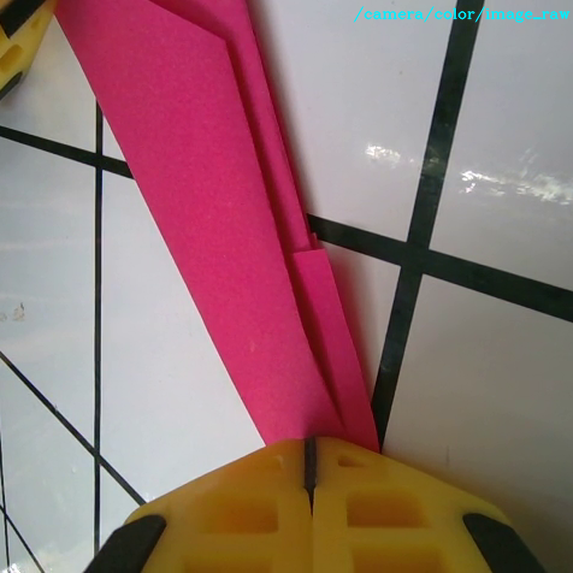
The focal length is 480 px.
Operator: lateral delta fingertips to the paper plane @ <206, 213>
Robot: left 22 millimetres
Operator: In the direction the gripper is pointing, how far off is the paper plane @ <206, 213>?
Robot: 27 millimetres
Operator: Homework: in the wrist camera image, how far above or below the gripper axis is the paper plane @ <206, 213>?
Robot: up 42 millimetres
